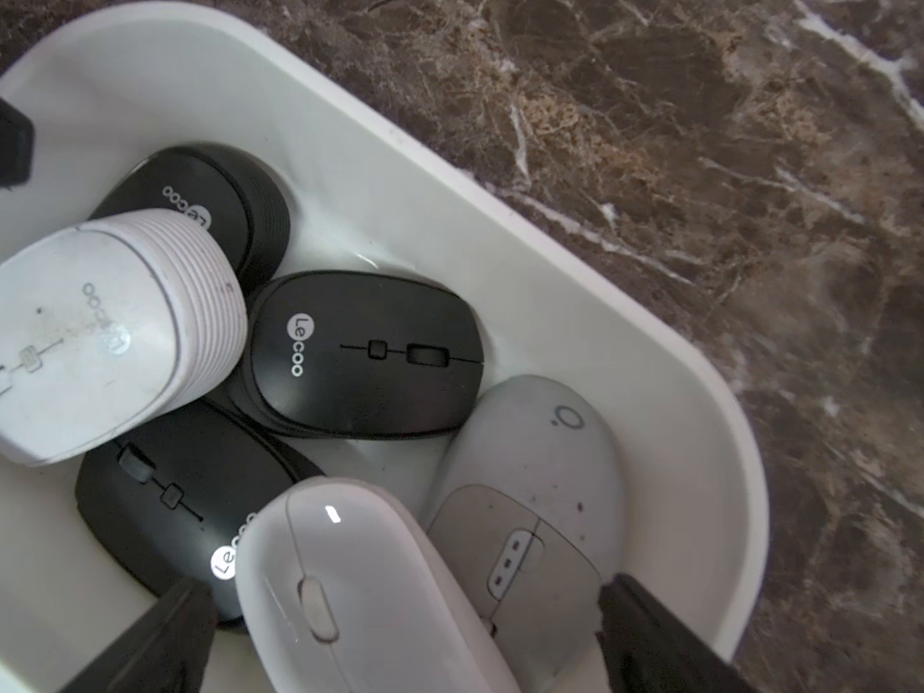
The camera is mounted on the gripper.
Which way, up or down in its own camera frame, should the end effector shift to point directly at the black mice @ (x=360, y=363)?

up

What's the offset between my fingertips and the smooth white mouse @ (x=398, y=654), per axis of my own frame in metres?

0.001 m left, 0.019 m down, 0.001 m forward

The black mice @ (x=360, y=363), left or right of the fingertips, and how much in metres?

0.015 m left

Is the target, the slim mouse @ (x=526, y=512), left or right of where the fingers are?

right

What forward advance puts the fingertips level with the black mice @ (x=360, y=363) in metres?

0.072 m

